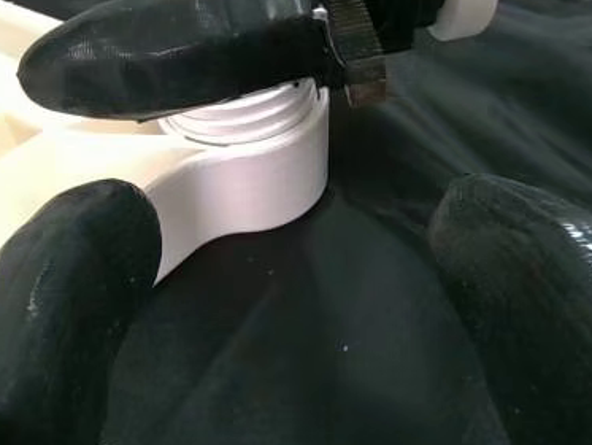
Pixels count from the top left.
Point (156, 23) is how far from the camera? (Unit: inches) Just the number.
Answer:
5.5
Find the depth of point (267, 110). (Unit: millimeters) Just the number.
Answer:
187
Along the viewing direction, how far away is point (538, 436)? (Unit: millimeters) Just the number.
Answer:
77
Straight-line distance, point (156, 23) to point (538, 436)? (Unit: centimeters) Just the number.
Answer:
11.0
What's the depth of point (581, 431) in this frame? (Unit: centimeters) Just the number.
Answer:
7.0
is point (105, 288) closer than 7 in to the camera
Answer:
yes
